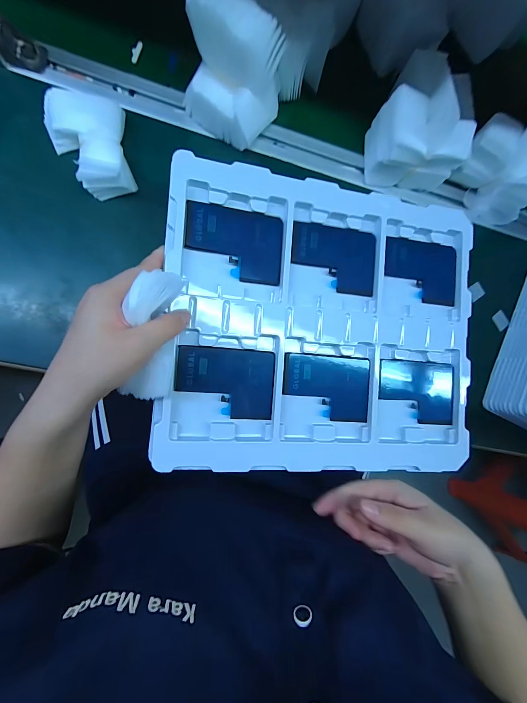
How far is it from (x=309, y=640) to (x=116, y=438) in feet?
1.244

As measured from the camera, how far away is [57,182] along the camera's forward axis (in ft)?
1.024

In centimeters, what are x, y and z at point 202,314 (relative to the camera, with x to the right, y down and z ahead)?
(-5.5, -3.3, 26.6)

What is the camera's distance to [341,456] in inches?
11.50

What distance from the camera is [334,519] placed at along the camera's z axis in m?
0.279

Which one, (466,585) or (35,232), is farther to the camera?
(35,232)

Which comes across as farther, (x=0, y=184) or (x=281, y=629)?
(x=0, y=184)

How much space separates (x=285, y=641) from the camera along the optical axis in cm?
16.8

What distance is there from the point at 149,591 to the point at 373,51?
1.971 ft

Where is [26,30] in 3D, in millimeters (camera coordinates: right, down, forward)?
(-452, -611, 563)

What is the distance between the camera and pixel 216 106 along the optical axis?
1.006 ft

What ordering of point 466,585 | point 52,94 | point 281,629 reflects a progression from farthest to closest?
point 52,94, point 466,585, point 281,629

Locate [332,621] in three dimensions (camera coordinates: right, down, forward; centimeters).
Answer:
(4.3, 16.8, 18.3)

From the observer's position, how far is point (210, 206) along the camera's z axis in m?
0.271

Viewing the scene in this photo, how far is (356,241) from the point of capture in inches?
12.14

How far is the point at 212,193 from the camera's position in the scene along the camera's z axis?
0.268 metres

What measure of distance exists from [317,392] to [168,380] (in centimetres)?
14.3

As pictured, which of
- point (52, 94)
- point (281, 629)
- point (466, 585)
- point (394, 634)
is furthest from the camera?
point (52, 94)

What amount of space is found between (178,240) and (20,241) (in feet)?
0.579

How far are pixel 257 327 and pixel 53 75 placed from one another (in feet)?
1.162

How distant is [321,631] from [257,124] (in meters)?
0.441

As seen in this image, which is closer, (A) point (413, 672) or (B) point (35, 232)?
(A) point (413, 672)

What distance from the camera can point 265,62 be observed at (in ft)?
0.930
